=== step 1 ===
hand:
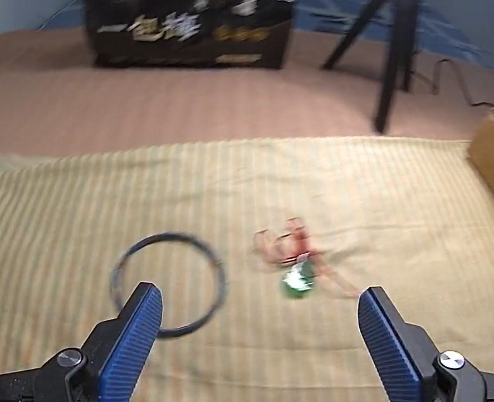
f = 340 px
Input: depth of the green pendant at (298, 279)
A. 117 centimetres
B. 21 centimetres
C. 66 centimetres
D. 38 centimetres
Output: B.
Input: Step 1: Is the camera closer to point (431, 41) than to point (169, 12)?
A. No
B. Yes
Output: A.
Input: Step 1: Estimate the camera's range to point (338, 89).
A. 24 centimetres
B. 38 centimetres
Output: B.
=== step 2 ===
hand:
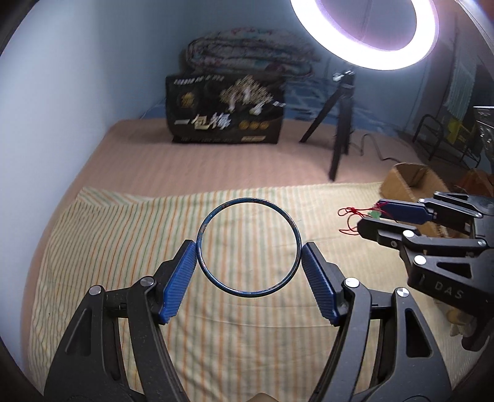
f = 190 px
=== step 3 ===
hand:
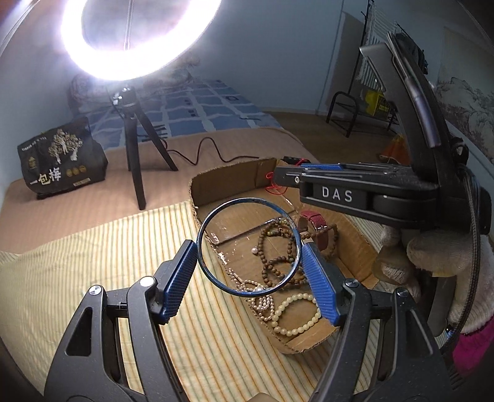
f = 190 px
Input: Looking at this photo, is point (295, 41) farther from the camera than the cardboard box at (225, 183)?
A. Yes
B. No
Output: A.
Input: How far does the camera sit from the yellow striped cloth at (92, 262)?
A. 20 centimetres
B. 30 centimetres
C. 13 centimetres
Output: A.
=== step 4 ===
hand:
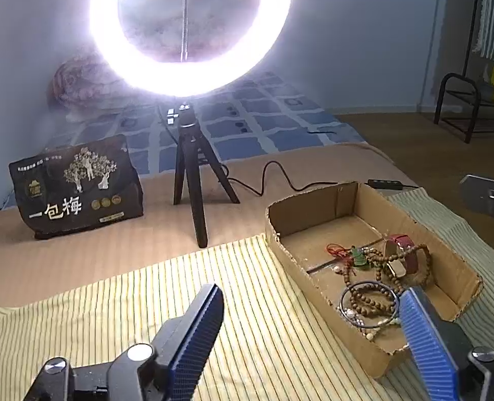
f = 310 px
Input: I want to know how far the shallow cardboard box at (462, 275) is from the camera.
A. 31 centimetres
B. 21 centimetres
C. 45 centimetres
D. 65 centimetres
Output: A.
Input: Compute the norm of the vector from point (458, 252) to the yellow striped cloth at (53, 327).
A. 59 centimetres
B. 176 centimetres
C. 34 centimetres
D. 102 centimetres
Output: A.
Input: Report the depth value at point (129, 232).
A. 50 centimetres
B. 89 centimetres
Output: A.
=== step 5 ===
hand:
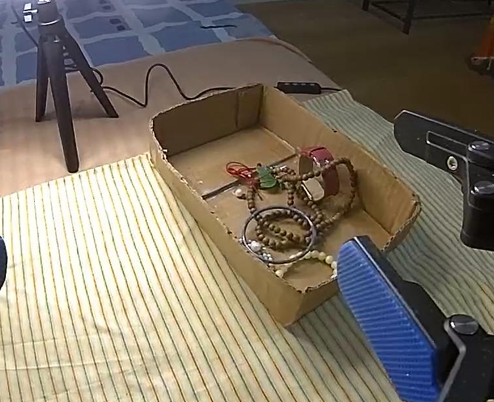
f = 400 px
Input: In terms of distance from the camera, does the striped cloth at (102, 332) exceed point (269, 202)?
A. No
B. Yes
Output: A.
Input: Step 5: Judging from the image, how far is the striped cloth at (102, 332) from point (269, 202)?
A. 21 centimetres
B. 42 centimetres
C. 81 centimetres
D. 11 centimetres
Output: A.
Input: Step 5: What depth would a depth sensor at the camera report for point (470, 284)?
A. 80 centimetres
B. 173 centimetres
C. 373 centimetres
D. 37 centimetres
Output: D.
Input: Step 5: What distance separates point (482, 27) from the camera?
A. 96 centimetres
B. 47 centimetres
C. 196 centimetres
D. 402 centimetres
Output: C.
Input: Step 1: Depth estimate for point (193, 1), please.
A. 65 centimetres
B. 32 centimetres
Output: B.
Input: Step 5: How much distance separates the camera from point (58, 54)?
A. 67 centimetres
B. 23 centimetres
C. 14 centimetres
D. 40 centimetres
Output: D.
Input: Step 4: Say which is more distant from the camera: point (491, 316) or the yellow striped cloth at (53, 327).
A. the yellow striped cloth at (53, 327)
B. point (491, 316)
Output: A.
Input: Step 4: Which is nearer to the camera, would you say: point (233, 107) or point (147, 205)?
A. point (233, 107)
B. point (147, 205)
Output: B.
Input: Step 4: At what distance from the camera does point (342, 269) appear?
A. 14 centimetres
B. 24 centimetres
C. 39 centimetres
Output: C.
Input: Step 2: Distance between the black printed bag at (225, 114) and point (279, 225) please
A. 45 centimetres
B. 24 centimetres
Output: B.
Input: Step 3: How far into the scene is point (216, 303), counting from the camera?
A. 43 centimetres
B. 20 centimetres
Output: B.
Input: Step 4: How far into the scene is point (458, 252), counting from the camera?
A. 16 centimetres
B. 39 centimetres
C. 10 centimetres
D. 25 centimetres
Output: B.
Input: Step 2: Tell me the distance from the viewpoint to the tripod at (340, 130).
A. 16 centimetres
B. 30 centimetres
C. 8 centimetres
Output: B.
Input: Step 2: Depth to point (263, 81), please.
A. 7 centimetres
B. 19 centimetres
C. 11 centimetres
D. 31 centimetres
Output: D.
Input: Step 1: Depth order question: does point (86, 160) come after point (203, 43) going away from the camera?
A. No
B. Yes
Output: A.
